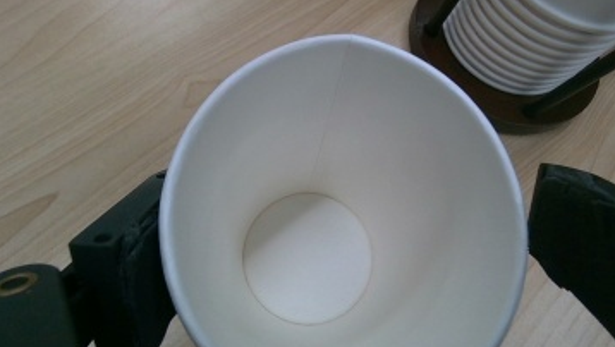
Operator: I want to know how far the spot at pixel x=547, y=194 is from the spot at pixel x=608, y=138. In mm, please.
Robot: approximately 161 mm
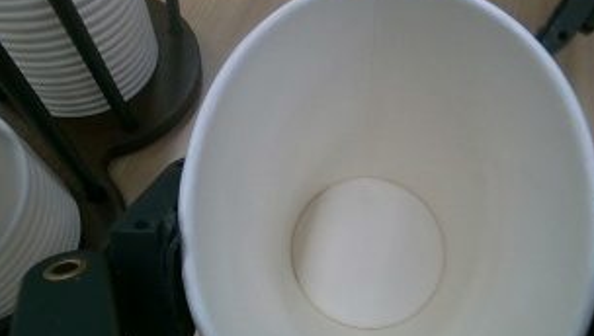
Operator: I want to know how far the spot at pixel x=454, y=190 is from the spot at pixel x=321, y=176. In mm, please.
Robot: approximately 42 mm
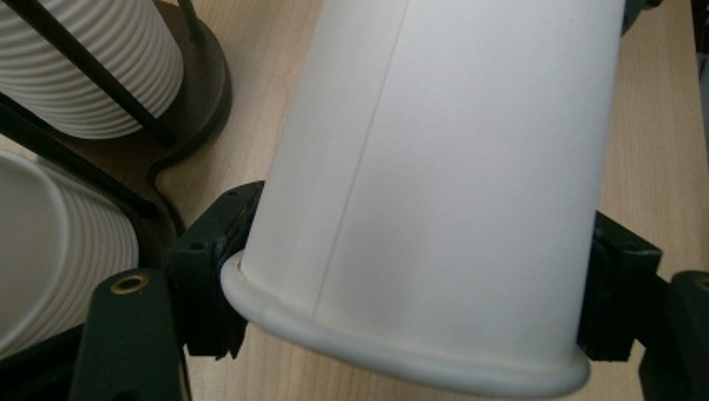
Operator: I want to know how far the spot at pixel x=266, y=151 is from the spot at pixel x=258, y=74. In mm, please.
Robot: approximately 50 mm
